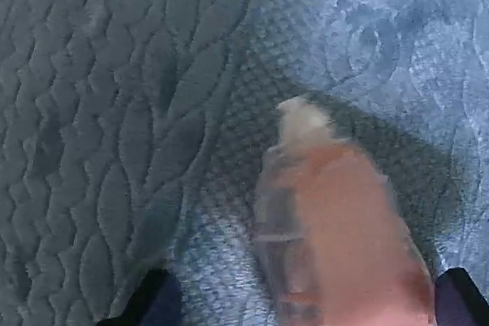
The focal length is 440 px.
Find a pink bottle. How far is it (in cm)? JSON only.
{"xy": [346, 276], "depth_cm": 9.8}
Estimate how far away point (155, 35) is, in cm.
11.9
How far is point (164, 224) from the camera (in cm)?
11.5
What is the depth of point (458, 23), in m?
0.131
